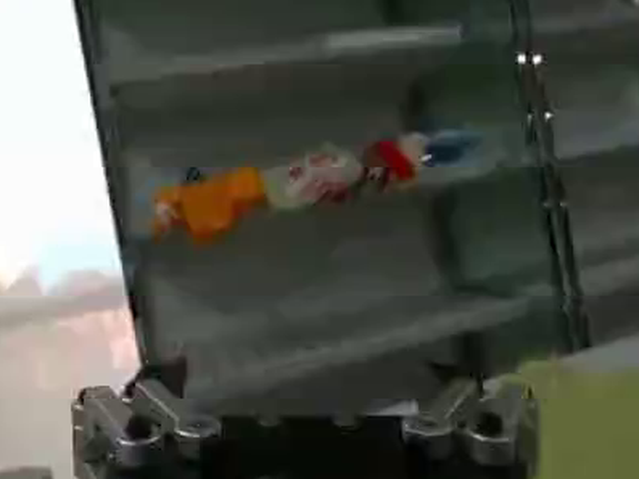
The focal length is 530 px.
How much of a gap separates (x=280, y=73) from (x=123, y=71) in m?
0.38

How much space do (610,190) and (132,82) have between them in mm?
1608

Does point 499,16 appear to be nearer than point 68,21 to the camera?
Yes

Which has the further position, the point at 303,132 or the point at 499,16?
the point at 303,132

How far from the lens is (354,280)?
159.7cm

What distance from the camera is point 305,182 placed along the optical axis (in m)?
1.17

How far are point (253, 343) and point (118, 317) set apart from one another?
1.587ft

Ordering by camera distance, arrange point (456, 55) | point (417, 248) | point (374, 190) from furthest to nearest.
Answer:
point (417, 248), point (456, 55), point (374, 190)

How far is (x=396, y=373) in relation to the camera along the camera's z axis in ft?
5.20

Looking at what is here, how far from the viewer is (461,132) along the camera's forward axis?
133.8 cm

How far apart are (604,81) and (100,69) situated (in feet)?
5.66

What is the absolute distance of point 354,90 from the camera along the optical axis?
1.62 metres

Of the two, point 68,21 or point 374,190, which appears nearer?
point 374,190

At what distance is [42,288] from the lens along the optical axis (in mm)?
1510

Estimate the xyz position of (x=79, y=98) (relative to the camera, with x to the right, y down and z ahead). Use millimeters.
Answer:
(-730, -429, 1543)

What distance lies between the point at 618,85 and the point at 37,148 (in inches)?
77.53

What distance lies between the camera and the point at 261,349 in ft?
4.21

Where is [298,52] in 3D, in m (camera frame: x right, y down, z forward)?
(-0.051, -0.428, 1.211)

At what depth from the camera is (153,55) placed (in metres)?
1.47

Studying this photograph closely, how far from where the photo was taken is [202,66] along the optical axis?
1.14 metres

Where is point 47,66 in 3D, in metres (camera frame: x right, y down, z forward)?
(-0.823, -0.524, 1.523)

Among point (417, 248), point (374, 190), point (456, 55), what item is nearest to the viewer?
point (374, 190)

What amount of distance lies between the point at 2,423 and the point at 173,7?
132.4cm
